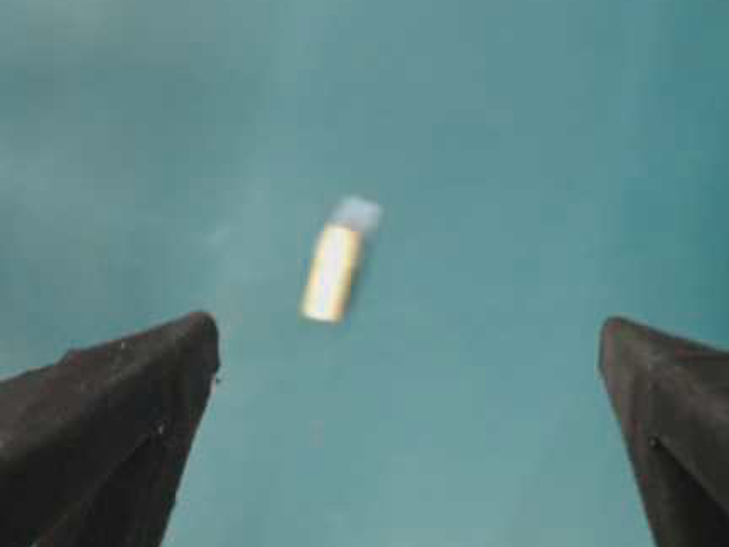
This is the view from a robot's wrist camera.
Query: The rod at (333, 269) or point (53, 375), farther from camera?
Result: The rod at (333, 269).
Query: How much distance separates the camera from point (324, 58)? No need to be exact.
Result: About 30 centimetres.
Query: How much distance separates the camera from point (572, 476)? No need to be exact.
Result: About 31 centimetres.
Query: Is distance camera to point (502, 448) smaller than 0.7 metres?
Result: Yes.
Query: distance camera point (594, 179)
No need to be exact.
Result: About 30 centimetres.
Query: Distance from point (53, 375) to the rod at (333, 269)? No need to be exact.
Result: About 17 centimetres.
